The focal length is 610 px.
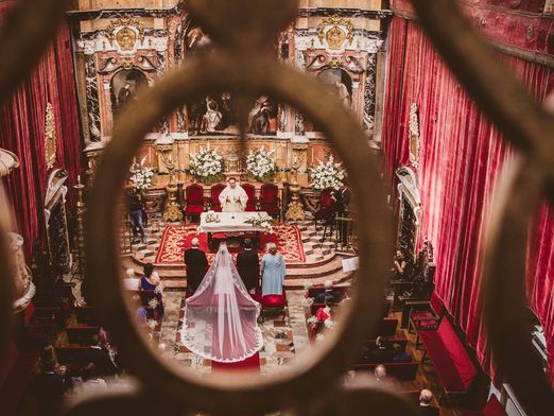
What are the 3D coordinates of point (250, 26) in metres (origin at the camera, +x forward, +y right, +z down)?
(0.72, -0.03, -0.21)

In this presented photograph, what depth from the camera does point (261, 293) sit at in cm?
1258

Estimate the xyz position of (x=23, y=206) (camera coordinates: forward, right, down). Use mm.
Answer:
(10609, -4461, -28)

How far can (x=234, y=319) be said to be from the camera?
425 inches

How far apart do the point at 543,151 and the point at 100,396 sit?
0.64 meters

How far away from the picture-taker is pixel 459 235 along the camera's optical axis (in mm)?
10116

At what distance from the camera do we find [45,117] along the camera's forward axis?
12.6 meters

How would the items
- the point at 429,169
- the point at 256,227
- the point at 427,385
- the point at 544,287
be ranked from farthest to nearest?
1. the point at 256,227
2. the point at 429,169
3. the point at 427,385
4. the point at 544,287

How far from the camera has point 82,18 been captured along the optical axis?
50.3 feet

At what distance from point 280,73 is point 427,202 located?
1179cm

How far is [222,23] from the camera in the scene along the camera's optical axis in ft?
2.36

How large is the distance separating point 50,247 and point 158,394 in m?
12.6

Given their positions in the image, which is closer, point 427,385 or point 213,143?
point 427,385

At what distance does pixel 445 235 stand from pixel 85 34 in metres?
10.4

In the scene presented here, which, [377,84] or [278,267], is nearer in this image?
[278,267]

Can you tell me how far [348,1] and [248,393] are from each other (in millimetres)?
16218

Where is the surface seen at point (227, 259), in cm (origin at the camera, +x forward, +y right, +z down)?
(1128, -92, 96)

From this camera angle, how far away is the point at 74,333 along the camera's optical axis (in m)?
10.1

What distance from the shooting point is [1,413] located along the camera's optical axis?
8.04 metres

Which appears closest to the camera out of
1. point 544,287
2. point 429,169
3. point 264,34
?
point 264,34

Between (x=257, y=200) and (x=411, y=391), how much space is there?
9.10 m

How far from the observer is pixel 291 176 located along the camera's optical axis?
56.1 feet
